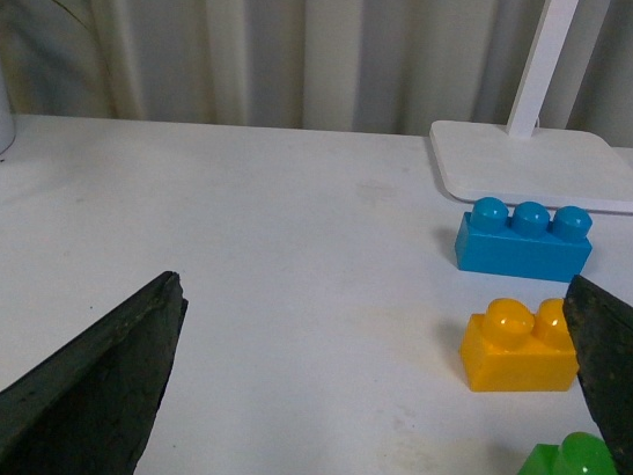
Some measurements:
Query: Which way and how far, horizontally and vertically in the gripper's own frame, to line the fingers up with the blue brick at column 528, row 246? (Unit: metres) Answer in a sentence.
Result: The sideways and vertical offset from the gripper's axis to the blue brick at column 528, row 246 is 0.151 m to the right and 0.146 m down.
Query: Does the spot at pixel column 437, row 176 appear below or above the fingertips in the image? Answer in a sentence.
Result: The spot at pixel column 437, row 176 appears above the fingertips in the image.
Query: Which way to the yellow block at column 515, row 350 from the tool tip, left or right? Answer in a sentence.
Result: Relative to the end effector, the yellow block at column 515, row 350 falls on the right.
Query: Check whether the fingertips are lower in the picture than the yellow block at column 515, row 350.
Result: No.
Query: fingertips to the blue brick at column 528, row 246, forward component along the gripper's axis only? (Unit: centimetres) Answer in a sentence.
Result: Along where the gripper points, the separation between its tips and the blue brick at column 528, row 246 is 22.1 cm.
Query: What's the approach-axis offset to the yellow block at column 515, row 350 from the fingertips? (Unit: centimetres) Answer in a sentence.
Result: The forward distance from the fingertips along the gripper's pointing direction to the yellow block at column 515, row 350 is 11.4 cm.
